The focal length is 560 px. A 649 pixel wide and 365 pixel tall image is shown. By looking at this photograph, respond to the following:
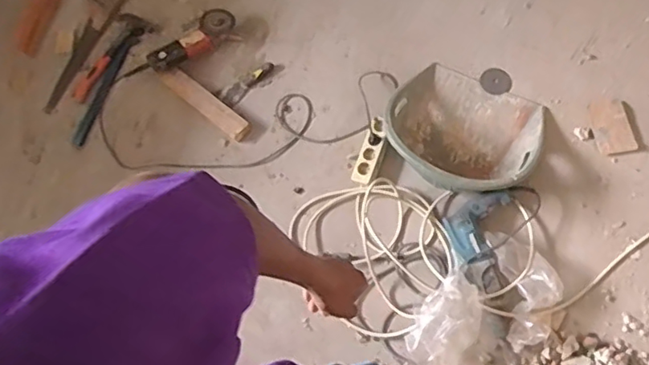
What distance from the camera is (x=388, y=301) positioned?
1.49 metres

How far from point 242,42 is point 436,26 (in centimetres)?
59.5

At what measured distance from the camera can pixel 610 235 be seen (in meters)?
1.40

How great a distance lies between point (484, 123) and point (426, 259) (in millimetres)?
435

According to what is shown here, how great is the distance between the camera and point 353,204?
158.2 centimetres

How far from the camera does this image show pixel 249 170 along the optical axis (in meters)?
1.67

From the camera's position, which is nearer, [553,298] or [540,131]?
[553,298]

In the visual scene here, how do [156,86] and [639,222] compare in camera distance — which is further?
[156,86]

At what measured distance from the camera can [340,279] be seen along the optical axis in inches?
26.84

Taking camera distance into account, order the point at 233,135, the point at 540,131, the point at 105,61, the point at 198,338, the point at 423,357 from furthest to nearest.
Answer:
the point at 105,61, the point at 233,135, the point at 540,131, the point at 423,357, the point at 198,338

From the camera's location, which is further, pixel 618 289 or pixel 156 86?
pixel 156 86

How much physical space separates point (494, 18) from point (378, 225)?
73.5 cm

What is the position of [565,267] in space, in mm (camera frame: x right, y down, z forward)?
(644, 230, 1414)

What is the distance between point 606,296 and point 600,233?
0.17 metres

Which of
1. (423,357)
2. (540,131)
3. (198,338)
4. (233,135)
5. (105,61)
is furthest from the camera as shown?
(105,61)

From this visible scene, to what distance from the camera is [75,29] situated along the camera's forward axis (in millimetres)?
1876

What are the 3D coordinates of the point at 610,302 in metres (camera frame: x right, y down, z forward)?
(0.745, 0.319, 1.365)

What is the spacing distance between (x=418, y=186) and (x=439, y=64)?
38.2 centimetres

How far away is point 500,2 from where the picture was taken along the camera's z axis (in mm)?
1637

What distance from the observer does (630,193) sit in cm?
142.3

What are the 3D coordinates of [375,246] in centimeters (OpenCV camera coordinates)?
(14.1, 17.0, 149.9)

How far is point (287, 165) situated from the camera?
1.66 metres

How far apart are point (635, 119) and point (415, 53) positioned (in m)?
0.68
